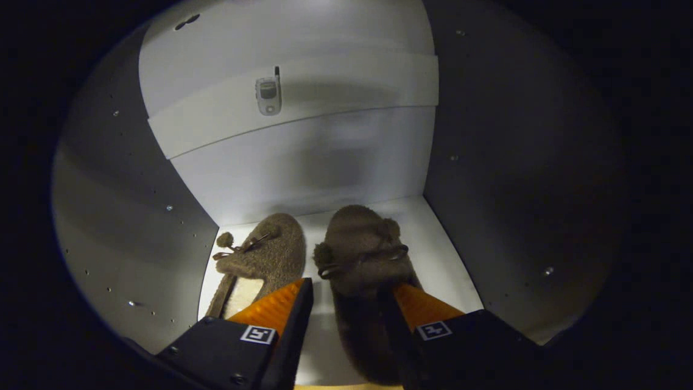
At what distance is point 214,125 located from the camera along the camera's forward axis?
0.166 metres

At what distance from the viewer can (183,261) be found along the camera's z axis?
17.5 centimetres

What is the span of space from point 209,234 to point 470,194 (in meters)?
0.352

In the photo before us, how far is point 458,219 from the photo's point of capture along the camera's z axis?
0.201 meters

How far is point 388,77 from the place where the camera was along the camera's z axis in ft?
0.524

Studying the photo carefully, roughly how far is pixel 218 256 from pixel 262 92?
184 mm

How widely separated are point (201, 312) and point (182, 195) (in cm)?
18.4

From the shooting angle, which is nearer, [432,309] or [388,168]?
[432,309]

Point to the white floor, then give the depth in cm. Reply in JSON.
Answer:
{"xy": [443, 262], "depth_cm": 20.0}

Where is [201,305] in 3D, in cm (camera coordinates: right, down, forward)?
(-18.9, 16.4, 16.6)

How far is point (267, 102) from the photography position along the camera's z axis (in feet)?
0.535

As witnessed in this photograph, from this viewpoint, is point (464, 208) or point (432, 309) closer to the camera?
point (432, 309)

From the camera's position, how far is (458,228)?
201mm

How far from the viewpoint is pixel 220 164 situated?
203 mm

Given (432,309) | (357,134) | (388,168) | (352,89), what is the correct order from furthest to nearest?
1. (388,168)
2. (357,134)
3. (352,89)
4. (432,309)

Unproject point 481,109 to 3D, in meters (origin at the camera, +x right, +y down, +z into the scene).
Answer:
(0.111, -0.081, 0.121)

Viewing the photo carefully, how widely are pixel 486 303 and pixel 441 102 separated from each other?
0.823 ft

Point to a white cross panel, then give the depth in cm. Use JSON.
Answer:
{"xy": [363, 86], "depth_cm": 16.5}

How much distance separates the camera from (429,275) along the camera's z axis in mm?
191
